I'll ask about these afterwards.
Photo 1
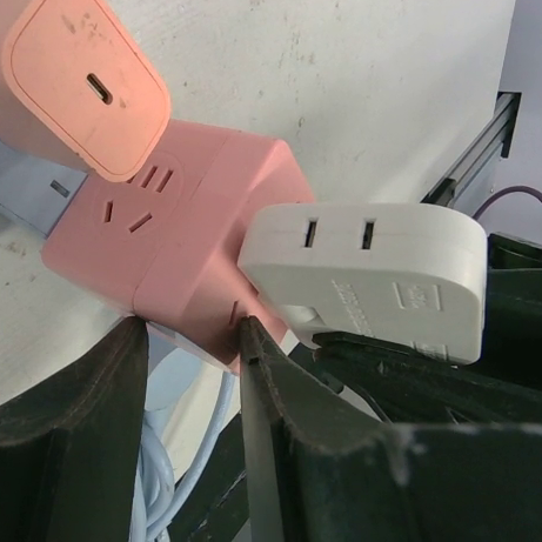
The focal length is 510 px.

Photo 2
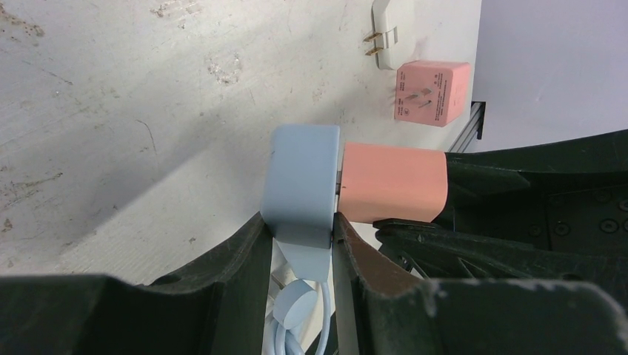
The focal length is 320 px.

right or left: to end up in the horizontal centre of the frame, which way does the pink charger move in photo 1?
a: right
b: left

a

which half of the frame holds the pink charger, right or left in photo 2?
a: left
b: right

b

